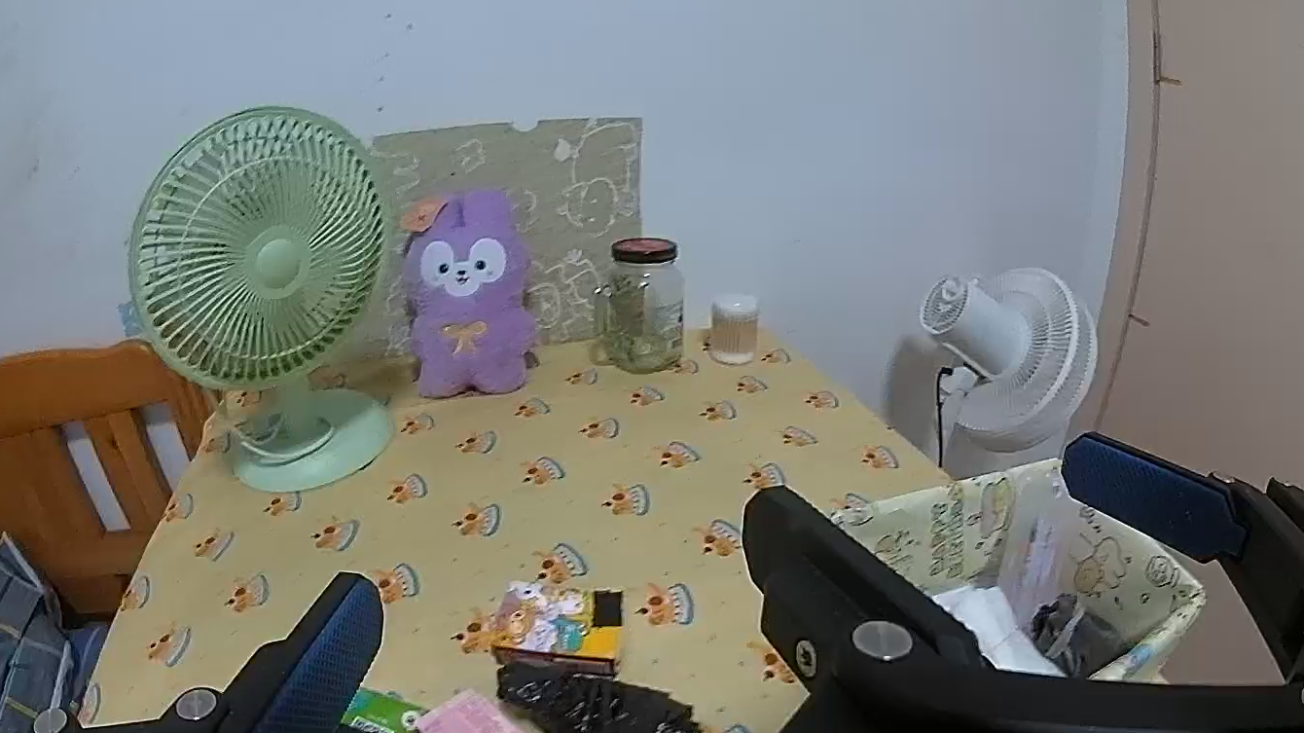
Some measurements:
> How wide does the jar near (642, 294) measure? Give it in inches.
The jar near (642, 294) has a width of 3.8 in.
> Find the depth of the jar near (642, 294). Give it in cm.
The estimated depth of the jar near (642, 294) from the camera is 64.0 cm.
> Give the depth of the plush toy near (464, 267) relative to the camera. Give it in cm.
Along the camera's viewing axis, the plush toy near (464, 267) is 60.1 cm out.
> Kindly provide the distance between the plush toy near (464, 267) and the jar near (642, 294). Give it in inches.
The segment joining the plush toy near (464, 267) and the jar near (642, 294) has a length of 7.6 in.
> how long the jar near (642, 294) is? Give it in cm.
Judging from the image, the jar near (642, 294) is about 15.1 cm long.
